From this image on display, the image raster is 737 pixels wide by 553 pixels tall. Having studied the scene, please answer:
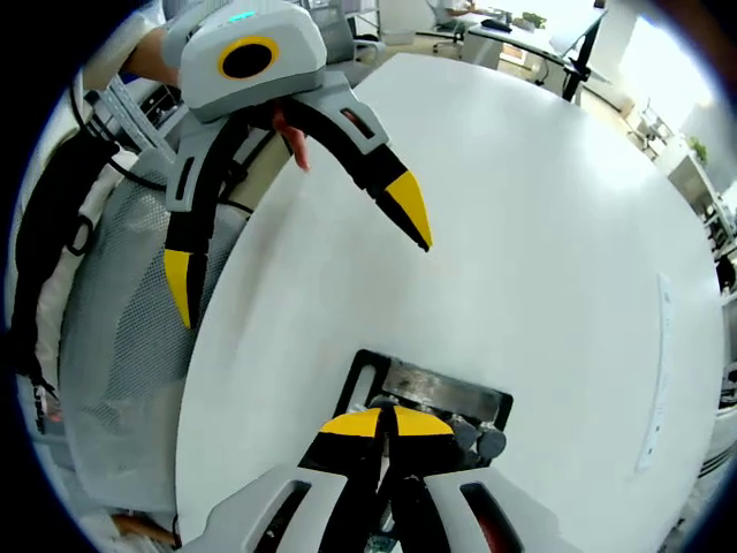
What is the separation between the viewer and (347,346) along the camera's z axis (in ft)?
0.664

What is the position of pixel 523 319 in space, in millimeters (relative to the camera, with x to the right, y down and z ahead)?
(133, 25, 196)

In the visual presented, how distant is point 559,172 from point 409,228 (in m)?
0.288

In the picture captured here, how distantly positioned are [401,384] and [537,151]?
36.4 cm

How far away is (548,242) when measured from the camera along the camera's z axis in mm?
217

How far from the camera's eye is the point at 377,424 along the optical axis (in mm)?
90

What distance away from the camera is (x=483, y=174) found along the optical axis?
0.248 metres

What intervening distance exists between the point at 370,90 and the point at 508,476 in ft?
1.872

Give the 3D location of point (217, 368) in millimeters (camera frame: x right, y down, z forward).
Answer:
(-167, 78, 203)

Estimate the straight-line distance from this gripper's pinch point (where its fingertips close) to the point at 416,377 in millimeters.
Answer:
32

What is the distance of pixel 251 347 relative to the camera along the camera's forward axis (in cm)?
20.8

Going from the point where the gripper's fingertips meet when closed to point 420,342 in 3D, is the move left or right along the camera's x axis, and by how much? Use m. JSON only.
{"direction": "right", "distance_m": 0.031}

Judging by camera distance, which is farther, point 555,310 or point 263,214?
point 263,214

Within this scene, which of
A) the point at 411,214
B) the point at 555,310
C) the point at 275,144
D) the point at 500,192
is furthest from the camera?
the point at 275,144

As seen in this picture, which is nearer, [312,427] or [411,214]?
[411,214]

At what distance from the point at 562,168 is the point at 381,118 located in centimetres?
28.0

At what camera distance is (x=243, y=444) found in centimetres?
17.9

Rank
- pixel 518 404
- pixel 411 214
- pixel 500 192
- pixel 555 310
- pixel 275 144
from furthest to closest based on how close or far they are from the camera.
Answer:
pixel 275 144
pixel 500 192
pixel 555 310
pixel 518 404
pixel 411 214

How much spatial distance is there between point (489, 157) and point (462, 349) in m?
0.243

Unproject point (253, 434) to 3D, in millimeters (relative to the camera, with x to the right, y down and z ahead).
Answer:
(-119, 136, 182)

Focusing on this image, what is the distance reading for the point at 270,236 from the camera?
0.792ft

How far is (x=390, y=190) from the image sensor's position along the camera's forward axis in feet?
0.455

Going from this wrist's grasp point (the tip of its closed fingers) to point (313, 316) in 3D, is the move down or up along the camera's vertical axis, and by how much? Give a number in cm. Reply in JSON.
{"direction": "up", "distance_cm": 4.0}

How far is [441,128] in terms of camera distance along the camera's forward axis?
0.278 metres

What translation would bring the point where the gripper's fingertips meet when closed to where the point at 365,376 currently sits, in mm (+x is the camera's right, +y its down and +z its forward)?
(-15, 7, 67)

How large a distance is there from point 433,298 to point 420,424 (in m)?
0.134

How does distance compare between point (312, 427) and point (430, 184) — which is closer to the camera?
point (312, 427)
